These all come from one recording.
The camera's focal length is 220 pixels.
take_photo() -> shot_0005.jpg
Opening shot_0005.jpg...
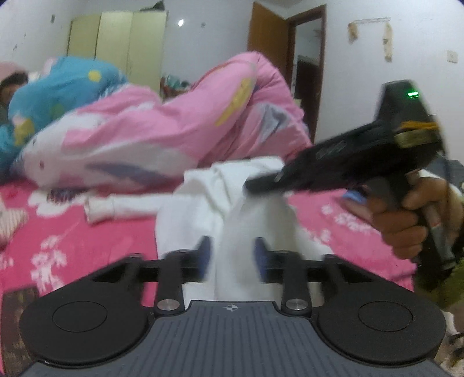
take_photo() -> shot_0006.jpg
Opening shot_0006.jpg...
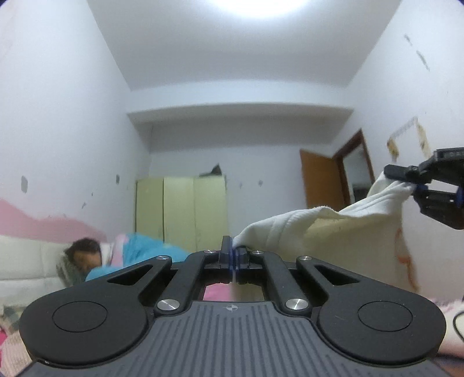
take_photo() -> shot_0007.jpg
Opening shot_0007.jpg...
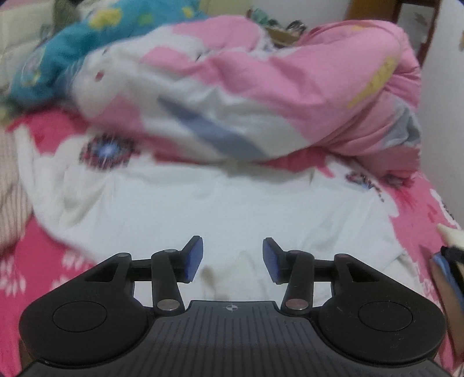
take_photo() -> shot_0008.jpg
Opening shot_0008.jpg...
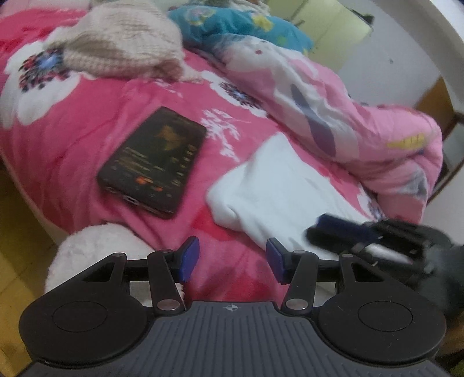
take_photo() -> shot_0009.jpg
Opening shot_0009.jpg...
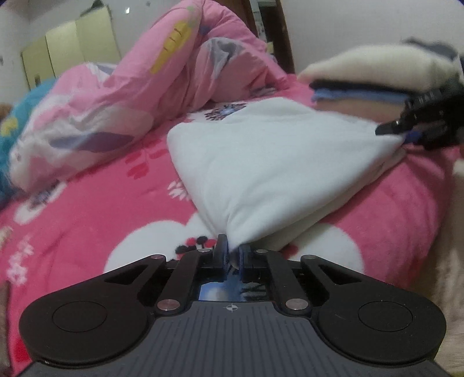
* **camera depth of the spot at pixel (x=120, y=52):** 172 centimetres
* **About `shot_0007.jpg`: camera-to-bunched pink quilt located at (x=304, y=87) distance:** 30 centimetres
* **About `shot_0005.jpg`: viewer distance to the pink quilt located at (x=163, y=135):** 46 centimetres
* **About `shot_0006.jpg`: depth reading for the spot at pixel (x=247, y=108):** 228 centimetres
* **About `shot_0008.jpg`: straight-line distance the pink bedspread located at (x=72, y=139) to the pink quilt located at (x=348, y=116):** 57 centimetres
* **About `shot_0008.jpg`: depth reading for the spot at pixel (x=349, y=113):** 48 centimetres
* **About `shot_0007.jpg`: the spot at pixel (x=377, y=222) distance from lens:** 35 centimetres
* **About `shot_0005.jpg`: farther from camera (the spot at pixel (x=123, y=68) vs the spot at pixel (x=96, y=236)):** The spot at pixel (x=123, y=68)
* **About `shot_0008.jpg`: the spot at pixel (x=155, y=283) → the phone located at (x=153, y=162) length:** 13 centimetres
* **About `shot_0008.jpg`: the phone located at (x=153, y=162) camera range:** 18 centimetres
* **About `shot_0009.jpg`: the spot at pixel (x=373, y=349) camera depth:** 3 centimetres
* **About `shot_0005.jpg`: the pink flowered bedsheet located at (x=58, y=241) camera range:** 28 centimetres
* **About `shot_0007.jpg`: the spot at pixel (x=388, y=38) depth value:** 32 centimetres
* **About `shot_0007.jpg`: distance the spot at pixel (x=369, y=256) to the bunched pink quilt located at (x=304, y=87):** 29 centimetres
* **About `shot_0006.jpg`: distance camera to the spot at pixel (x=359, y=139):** 212 centimetres
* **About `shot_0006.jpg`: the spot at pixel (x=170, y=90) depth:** 208 centimetres
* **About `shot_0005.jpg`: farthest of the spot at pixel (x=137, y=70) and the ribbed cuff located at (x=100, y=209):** The spot at pixel (x=137, y=70)
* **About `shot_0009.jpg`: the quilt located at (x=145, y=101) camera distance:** 46 centimetres
